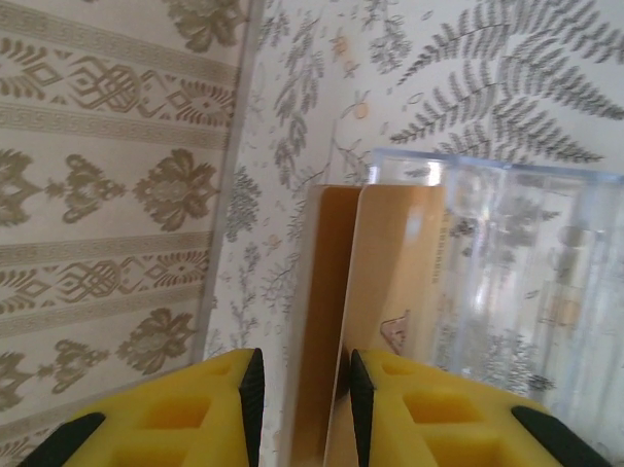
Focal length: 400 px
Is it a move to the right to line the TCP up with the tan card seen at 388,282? Yep.
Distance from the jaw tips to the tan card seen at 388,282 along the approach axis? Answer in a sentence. The along-axis distance from the fingertips to the tan card seen at 388,282 works out to 17 mm.
